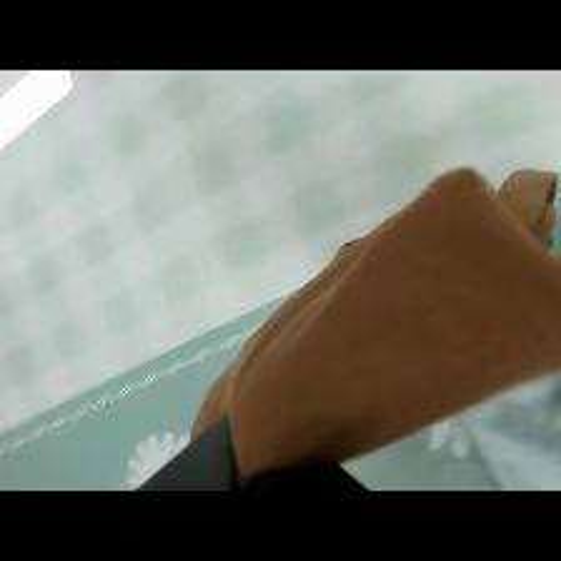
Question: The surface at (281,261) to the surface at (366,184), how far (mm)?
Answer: 105mm

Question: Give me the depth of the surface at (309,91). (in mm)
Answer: 519mm

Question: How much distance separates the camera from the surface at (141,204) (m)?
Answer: 0.602m

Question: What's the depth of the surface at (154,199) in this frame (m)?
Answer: 0.595m

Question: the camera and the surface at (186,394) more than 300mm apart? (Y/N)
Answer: Y

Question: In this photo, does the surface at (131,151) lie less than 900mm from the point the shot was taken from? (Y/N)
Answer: Y

